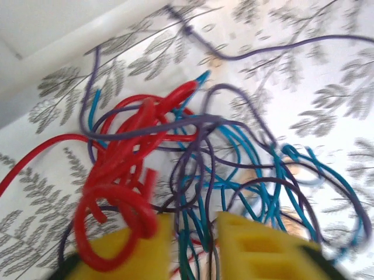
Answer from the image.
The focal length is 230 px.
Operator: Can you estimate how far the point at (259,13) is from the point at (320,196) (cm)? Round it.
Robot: Roughly 12 cm.
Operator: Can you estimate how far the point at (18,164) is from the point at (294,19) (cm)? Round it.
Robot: Roughly 16 cm.
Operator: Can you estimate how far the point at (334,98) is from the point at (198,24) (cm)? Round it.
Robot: Roughly 10 cm.
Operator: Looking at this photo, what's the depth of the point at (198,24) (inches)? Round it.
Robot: About 5 in.
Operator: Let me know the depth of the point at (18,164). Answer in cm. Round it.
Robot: The camera is 10 cm from the point at (18,164).
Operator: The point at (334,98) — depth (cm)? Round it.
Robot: I'd say 14 cm.
